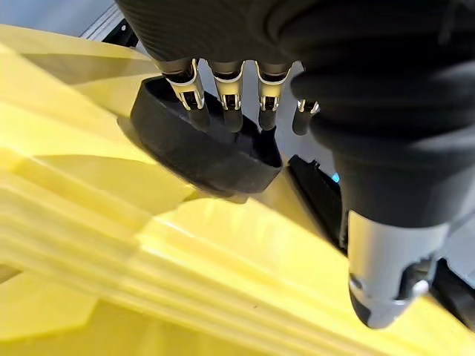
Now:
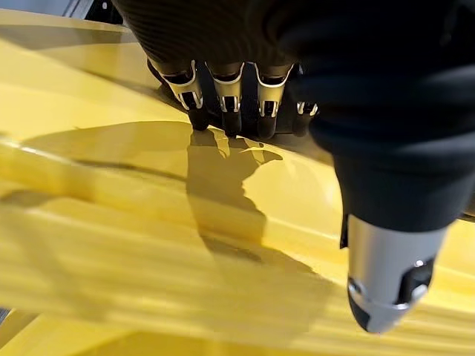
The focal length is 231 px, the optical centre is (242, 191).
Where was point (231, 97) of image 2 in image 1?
on the gripper
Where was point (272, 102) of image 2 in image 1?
on the gripper
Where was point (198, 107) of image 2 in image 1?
on the gripper
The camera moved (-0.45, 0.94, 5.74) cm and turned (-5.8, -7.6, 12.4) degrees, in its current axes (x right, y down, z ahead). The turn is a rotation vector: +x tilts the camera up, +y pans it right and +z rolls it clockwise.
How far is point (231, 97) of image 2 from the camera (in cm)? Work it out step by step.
Match in image 1: it moves with the camera, so can't triangulate
Estimated depth ≈ 15.4 cm
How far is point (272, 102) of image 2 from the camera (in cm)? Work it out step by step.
Match in image 1: it moves with the camera, so can't triangulate
Estimated depth ≈ 15.7 cm
